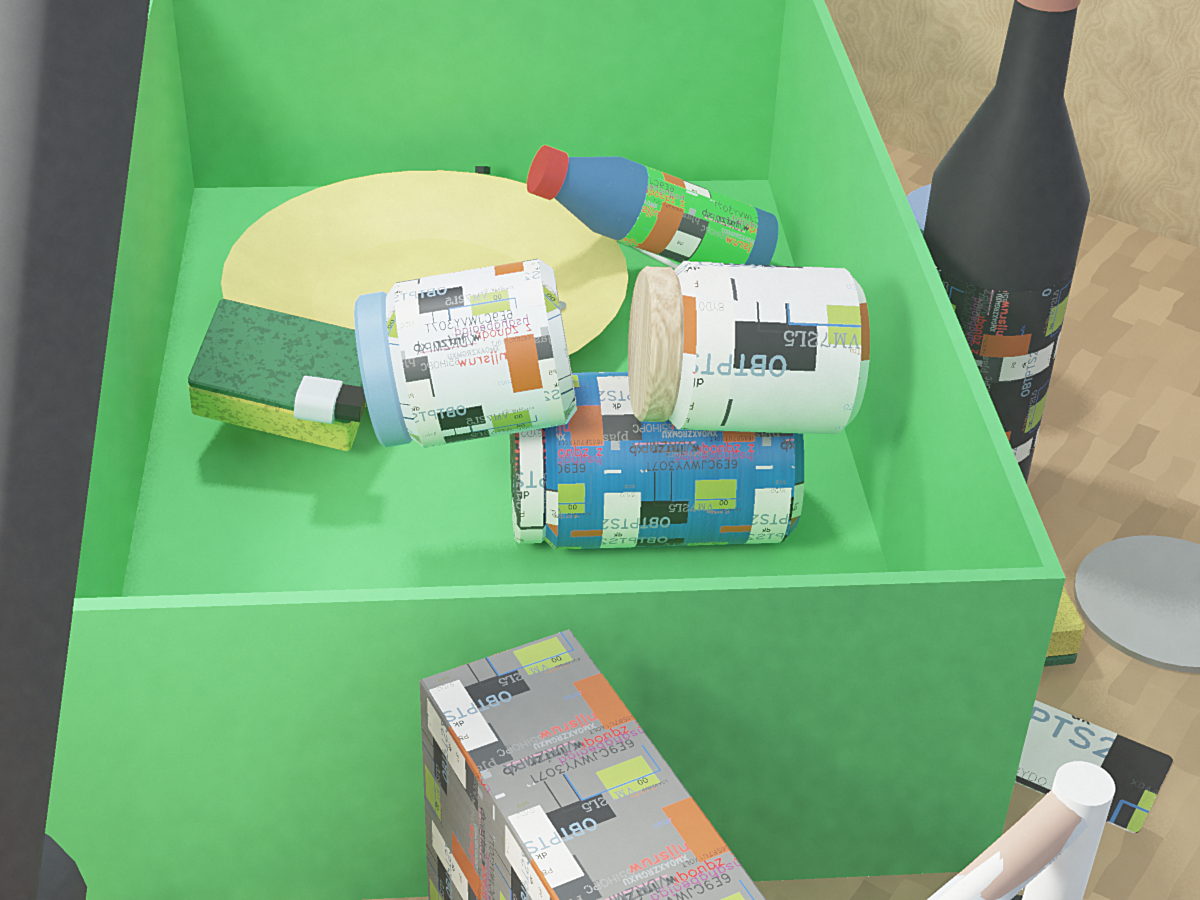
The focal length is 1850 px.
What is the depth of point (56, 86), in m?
0.38
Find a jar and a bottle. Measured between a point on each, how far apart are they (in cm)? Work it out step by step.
Jar: pixel (465, 355), depth ≈ 83.7 cm
Bottle: pixel (654, 209), depth ≈ 109.7 cm
Difference across the image ≈ 13.7 cm
Depth difference = 109.7 - 83.7 = 26.0 cm
Distance = sqrt(difference across the image^2 + depth difference^2) = sqrt(13.7^2 + 26.0^2) = 29.4 cm
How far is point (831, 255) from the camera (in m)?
1.06
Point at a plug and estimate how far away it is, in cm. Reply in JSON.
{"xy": [328, 401], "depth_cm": 93.8}
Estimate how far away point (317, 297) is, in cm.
111.8
